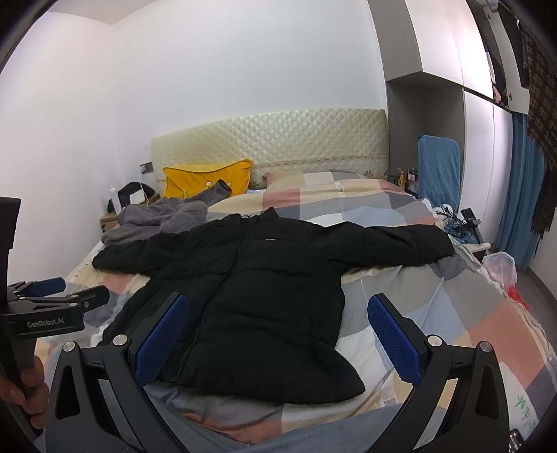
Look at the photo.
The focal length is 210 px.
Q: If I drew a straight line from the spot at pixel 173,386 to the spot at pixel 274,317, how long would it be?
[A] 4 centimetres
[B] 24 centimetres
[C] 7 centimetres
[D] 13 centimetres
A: B
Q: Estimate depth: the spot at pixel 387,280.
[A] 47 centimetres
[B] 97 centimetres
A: A
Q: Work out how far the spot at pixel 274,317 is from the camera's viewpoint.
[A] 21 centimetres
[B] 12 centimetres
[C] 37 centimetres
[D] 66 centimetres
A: C
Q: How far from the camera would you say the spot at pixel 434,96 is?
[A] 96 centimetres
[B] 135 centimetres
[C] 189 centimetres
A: A
